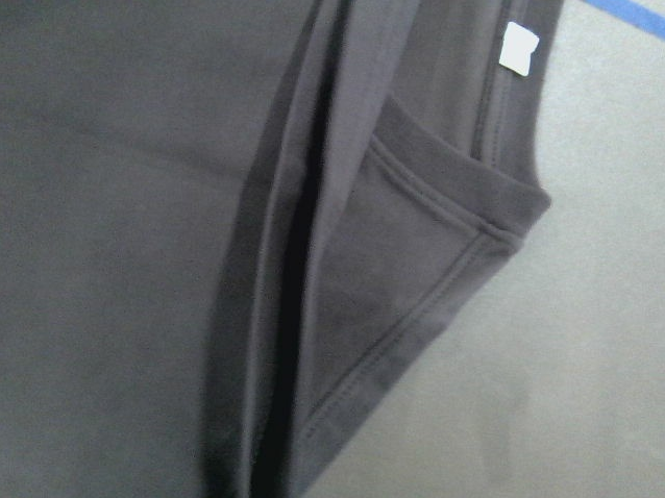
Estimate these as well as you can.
the depth at the point at (371, 396)? Report lengths in mm. Just the number. 157
the depth at the point at (207, 74)? Report lengths in mm. Just the number. 164
the depth at the point at (556, 195)? Report lengths in mm. Just the number. 178
the depth at the point at (38, 46)? Report lengths in mm. Just the number. 158
the depth at the point at (197, 433)? Report lengths in mm. Just the number. 148
the depth at the point at (508, 416)? Report lengths in mm. Just the number. 164
Distance of the point at (73, 442) from the lens? Report lengths in mm. Just the number. 142
